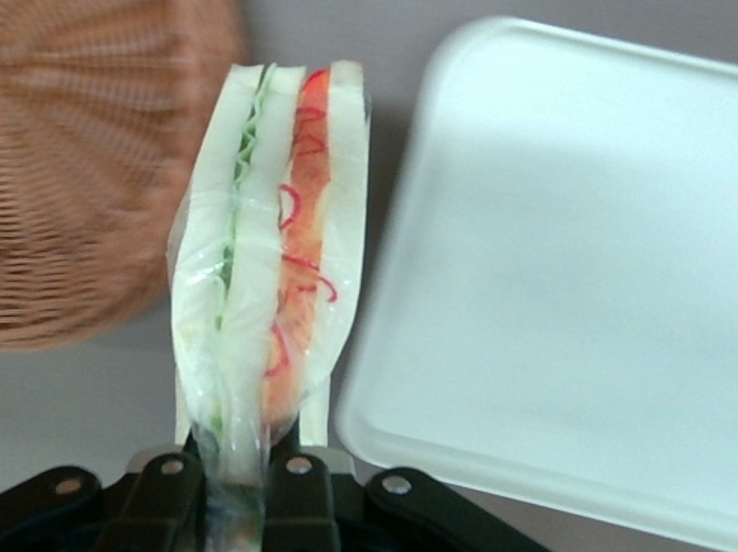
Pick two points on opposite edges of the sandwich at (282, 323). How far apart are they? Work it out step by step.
True size ≈ 4.2 cm
Edge pixels: (172, 319), (350, 326)
Size in pixels = √((350 - 172)² + (326 - 319)²) = 178 px
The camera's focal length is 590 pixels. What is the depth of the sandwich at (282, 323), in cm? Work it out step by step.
Depth = focal length · true size / size in pixels = 590 · 4.2 / 178 = 13.9 cm
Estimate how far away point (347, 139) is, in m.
0.160
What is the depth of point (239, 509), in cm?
12.4
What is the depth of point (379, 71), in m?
0.291
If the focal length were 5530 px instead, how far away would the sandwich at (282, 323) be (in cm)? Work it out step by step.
Depth = focal length · true size / size in pixels = 5530 · 4.2 / 178 = 130.5 cm
